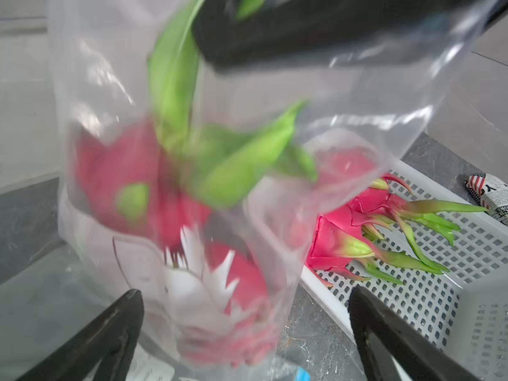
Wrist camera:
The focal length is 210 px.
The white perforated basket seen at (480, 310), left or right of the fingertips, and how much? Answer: Right: 330 millimetres.
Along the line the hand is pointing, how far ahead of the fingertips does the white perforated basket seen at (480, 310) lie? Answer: About 128 millimetres.
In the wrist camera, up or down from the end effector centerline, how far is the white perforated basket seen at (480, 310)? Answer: Down: 198 millimetres.
